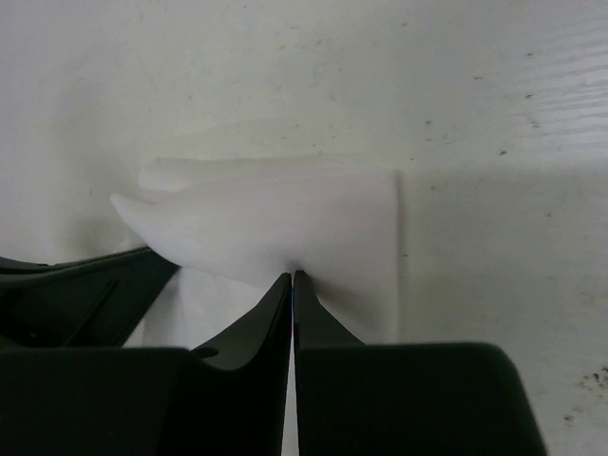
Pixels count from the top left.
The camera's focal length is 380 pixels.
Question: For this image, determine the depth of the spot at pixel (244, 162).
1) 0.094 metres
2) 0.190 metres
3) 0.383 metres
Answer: 2

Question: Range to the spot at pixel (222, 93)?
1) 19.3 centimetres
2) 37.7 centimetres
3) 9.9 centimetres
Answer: 1

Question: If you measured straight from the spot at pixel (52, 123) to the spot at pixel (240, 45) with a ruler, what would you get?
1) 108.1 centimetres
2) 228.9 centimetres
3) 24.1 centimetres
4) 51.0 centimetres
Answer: 3

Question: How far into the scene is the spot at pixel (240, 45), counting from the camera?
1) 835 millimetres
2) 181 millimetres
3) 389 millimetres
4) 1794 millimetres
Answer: 2

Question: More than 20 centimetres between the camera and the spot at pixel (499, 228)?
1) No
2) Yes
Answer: 1

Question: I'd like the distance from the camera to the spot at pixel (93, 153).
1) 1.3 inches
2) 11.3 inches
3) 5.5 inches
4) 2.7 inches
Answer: 2

